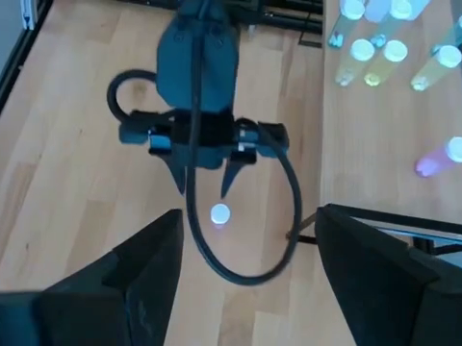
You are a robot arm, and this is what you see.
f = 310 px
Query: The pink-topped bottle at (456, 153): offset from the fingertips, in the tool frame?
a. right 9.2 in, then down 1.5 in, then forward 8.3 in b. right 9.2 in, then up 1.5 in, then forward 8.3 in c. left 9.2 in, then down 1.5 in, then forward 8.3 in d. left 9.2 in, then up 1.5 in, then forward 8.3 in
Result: a
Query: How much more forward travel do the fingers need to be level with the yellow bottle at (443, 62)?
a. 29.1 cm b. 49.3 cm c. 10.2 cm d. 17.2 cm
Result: a
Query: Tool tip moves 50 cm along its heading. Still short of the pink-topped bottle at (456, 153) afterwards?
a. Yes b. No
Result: b
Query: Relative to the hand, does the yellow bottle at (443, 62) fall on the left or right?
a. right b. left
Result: a
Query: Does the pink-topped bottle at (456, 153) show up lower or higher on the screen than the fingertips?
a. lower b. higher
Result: b
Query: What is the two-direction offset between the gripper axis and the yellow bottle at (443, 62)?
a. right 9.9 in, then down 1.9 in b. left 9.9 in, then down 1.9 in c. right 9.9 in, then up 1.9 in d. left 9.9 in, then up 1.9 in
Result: c
